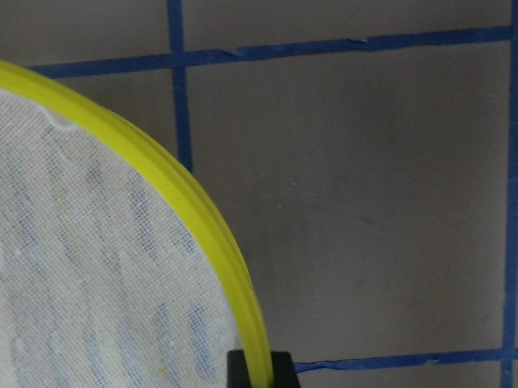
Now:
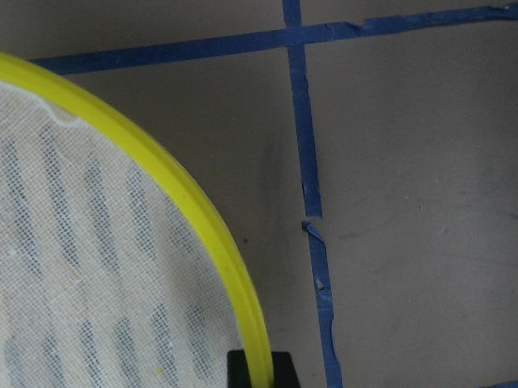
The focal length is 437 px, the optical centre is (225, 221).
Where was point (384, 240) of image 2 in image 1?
[247, 229]
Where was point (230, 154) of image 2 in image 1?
hidden
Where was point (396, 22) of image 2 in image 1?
[264, 50]
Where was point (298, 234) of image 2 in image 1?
hidden
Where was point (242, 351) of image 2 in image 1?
moved
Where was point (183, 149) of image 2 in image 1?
hidden
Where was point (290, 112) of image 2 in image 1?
[172, 120]
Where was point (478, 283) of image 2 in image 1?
[328, 272]
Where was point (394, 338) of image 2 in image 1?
hidden
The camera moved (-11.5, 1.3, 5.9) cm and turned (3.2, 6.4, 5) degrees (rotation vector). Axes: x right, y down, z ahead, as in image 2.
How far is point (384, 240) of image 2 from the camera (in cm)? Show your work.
In image 1: (247, 229)
Lens distortion: small
Without the rotation = (247, 229) rotated by (-3.2, -6.4, -5) degrees = (200, 254)
Parallax in x = 200 − 384 = -184 px
Pixels from centre = 200 − 225 = -25 px
Depth = (focal length × move right − pixels from centre × move ahead) ÷ parallax = (437 × (-11.5) − (-25) × 5.9) ÷ (-184) = (-5025.5 − (-147.5)) ÷ (-184) = -4878 ÷ (-184) = 26.5 cm
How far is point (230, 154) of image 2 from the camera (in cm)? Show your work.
In image 1: hidden, so can't triangulate
Depth ≈ 24.9 cm
